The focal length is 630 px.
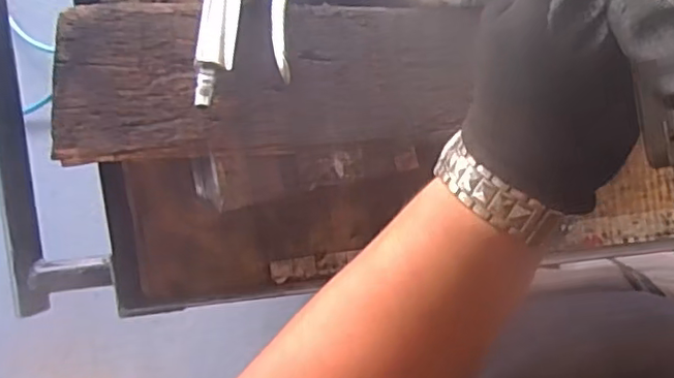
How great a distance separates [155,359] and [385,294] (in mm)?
1249

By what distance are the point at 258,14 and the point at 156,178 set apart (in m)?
0.17

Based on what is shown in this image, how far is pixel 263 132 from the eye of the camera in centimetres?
43.9

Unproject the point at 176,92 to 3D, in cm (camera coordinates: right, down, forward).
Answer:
(-11.0, -6.7, 43.8)

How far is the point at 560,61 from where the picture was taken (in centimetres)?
21.5

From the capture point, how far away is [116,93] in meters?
0.43

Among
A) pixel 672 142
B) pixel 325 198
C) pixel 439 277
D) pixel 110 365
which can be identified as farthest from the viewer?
pixel 110 365

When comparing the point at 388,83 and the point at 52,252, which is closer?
the point at 388,83

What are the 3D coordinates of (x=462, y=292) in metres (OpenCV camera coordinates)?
(0.053, 0.044, 0.262)

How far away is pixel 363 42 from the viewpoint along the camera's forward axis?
0.44m

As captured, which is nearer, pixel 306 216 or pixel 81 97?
pixel 81 97

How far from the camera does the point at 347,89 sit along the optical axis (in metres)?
0.44

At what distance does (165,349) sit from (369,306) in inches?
48.90

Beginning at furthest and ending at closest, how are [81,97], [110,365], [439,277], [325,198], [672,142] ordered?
[110,365] > [325,198] > [81,97] > [439,277] > [672,142]

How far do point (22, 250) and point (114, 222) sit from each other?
80 mm

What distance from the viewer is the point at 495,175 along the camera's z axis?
252 millimetres

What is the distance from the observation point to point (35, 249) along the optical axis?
1.751ft

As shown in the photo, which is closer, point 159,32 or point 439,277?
point 439,277

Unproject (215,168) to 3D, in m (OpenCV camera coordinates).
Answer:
(-0.093, -0.016, 0.492)

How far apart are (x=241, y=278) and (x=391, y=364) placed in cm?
26.1

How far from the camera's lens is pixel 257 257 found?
1.680ft

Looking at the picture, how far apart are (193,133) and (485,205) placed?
24.6cm

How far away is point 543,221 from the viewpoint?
25.3 cm
